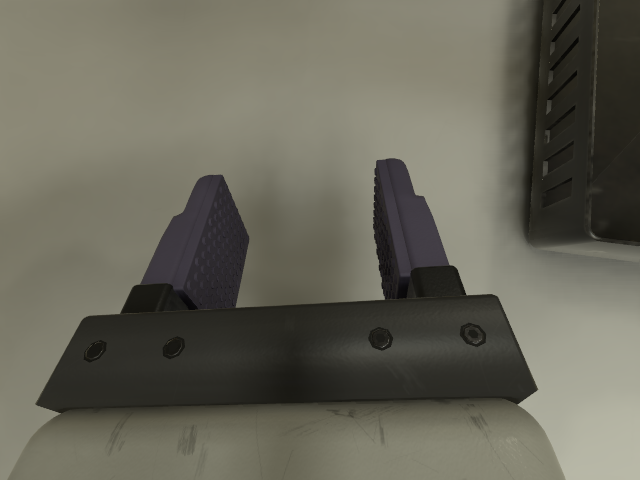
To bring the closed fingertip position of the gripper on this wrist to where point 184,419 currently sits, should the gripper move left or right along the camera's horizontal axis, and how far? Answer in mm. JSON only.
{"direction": "left", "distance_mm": 18}

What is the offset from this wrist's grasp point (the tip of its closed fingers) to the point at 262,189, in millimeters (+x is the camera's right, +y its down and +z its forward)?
(-42, -27, 130)

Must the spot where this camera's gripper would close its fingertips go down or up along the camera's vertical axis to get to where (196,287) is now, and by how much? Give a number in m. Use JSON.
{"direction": "down", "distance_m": 0.029}

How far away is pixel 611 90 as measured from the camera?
0.241 m

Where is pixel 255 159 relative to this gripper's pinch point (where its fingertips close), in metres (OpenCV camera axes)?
(-0.049, -0.054, 0.135)

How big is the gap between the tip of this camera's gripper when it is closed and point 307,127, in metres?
0.157

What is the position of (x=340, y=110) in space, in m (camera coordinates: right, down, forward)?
(0.018, -0.111, 0.264)

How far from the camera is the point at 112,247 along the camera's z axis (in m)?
0.265

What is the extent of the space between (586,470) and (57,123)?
19.95 inches

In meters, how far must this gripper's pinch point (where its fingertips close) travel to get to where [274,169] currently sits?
0.143

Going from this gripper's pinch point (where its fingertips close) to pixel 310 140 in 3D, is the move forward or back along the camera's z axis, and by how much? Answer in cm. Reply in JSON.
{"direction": "forward", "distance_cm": 13.2}

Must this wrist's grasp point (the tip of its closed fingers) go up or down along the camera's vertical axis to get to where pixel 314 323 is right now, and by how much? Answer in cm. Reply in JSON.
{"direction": "down", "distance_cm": 3.3}

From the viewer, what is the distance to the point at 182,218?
0.337ft

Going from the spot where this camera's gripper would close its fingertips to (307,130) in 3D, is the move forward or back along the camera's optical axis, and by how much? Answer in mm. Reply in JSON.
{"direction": "forward", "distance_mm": 134}

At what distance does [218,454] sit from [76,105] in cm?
35.7

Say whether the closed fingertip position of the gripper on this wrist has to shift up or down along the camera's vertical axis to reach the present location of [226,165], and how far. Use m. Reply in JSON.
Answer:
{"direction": "up", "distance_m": 0.049}

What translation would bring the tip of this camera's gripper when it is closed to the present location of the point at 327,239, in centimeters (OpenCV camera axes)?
(1.2, 1.5, 11.9)

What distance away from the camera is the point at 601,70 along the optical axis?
24.4cm

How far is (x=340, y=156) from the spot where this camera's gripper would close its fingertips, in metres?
0.141

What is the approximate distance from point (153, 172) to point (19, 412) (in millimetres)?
223
